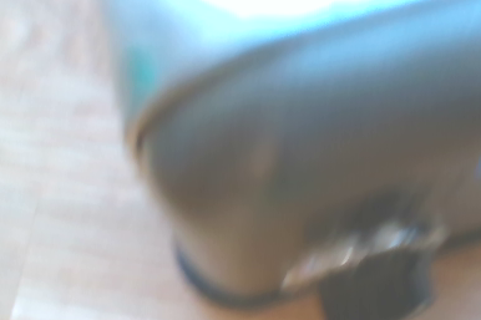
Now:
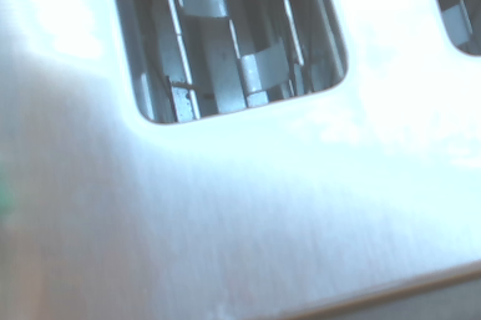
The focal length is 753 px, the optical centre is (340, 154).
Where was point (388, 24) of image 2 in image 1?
out of view
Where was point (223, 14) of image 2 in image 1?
out of view
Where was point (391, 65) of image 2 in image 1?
out of view
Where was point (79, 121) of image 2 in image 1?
out of view
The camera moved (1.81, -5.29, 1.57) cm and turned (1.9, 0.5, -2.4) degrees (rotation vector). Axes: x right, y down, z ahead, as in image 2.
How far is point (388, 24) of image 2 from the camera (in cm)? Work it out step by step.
Match in image 1: out of view, so can't triangulate
Depth by eye: about 13.5 cm
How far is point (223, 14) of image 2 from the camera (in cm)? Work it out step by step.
Match in image 1: out of view, so can't triangulate
Depth by eye: about 22.9 cm
